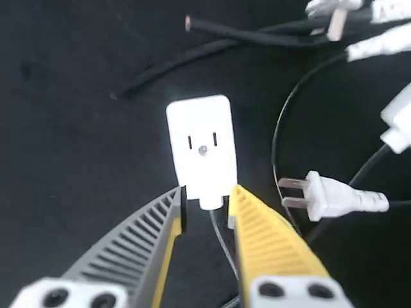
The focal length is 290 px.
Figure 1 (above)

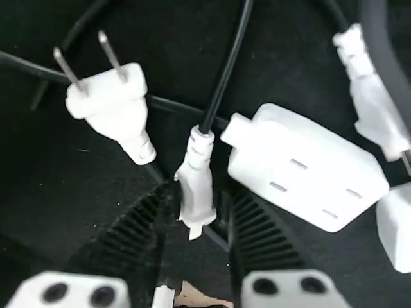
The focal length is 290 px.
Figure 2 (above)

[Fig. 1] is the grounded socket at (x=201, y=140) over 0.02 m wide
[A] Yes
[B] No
[A] Yes
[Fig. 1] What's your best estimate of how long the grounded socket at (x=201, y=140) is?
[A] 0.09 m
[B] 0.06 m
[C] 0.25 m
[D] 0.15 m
[B] 0.06 m
